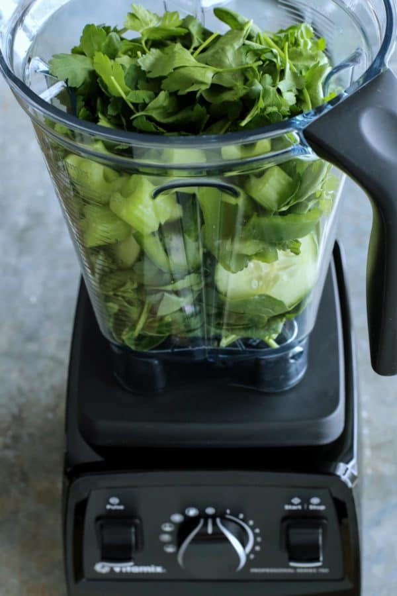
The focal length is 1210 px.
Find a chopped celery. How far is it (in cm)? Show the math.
Position in the image: (282, 226)
Edges: (242, 233), (319, 220)
Size in the image = sqrt((319 - 242)^2 + (233 - 220)^2) = 78 px
Real size: about 4.5 cm
Depth = focal length * real size / size in the image = 1210 * 4.5 / 78 = 69.8 cm
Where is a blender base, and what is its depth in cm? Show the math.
Position in the image: (210, 393)
Edges: (69, 398), (343, 389)
Size in the image = sqrt((343 - 69)^2 + (398 - 389)^2) = 274 px
Real size: about 18.9 cm
Depth = focal length * real size / size in the image = 1210 * 18.9 / 274 = 83.5 cm
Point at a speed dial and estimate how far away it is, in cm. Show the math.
Position in the image: (214, 546)
Edges: (177, 551), (254, 540)
Size in the image = sqrt((254 - 177)^2 + (551 - 540)^2) = 78 px
Real size: about 5.4 cm
Depth = focal length * real size / size in the image = 1210 * 5.4 / 78 = 83.8 cm
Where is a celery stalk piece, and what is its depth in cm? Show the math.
Position in the image: (93, 177)
Edges: (69, 155), (111, 195)
Size in the image = sqrt((111 - 69)^2 + (195 - 155)^2) = 58 px
Real size: about 3.3 cm
Depth = focal length * real size / size in the image = 1210 * 3.3 / 58 = 68.8 cm
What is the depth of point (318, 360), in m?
0.856
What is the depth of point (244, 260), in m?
0.724
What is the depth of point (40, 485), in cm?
99.0
